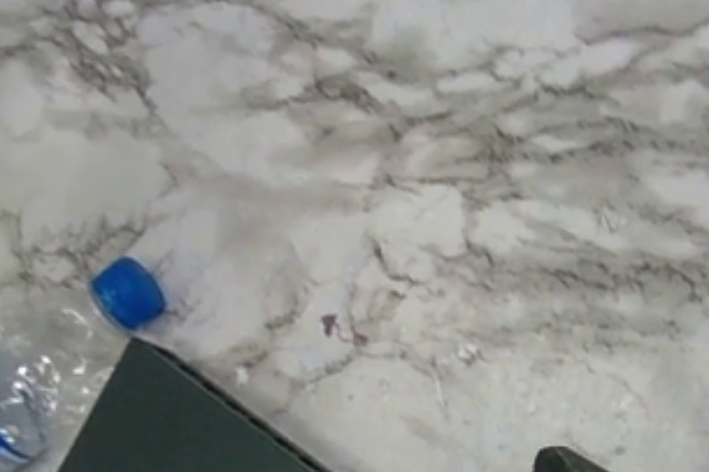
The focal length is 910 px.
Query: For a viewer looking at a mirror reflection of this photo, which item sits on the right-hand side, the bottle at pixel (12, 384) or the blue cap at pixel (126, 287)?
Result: the bottle
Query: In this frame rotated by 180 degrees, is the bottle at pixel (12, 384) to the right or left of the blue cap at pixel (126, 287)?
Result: right
